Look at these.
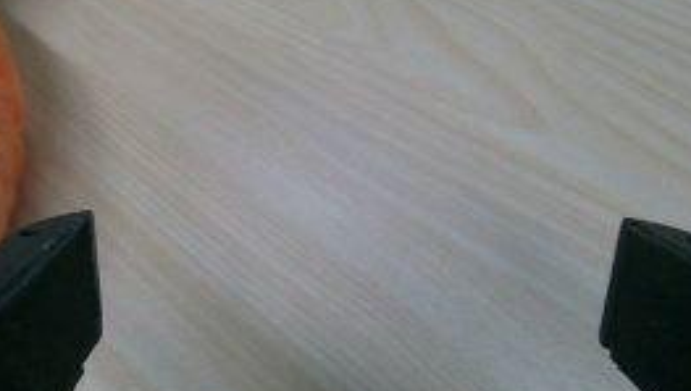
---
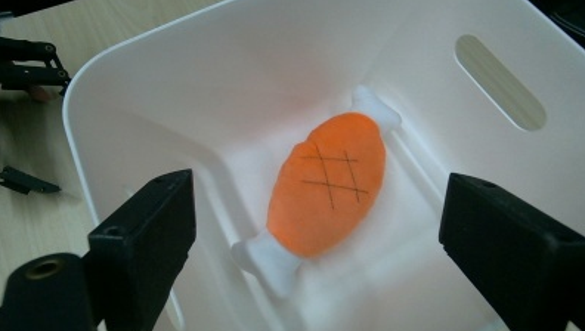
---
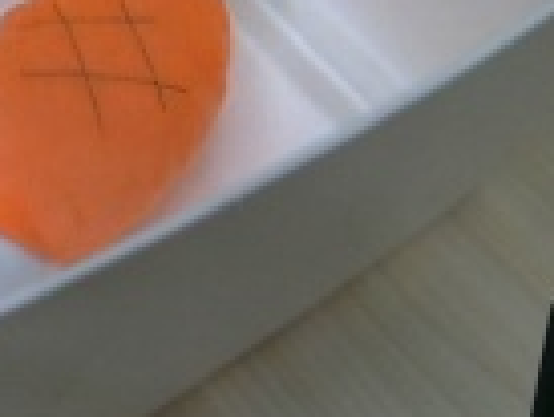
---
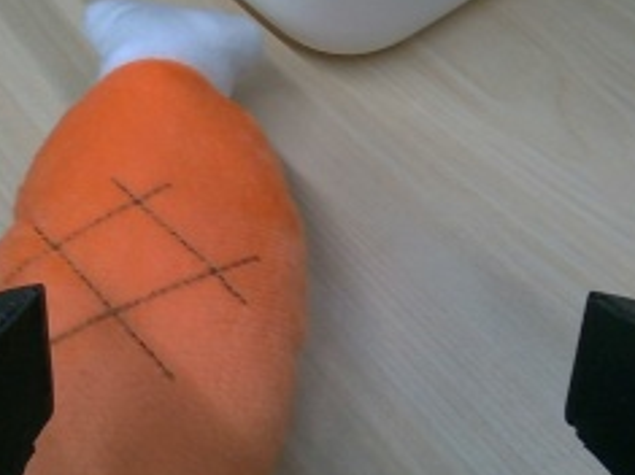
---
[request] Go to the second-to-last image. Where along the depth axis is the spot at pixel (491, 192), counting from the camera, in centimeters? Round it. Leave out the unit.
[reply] 34
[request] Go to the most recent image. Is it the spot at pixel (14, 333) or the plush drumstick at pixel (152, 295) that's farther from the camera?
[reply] plush drumstick at pixel (152, 295)
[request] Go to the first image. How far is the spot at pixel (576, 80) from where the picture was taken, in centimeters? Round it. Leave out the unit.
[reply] 19
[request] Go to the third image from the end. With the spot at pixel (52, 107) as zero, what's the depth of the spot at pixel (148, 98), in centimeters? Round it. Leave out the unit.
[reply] -11
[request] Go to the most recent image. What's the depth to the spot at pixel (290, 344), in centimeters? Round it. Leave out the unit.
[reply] 12
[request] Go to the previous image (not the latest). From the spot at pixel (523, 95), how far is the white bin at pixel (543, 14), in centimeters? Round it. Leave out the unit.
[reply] 5
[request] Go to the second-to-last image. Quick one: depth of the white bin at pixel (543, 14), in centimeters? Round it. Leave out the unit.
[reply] 17
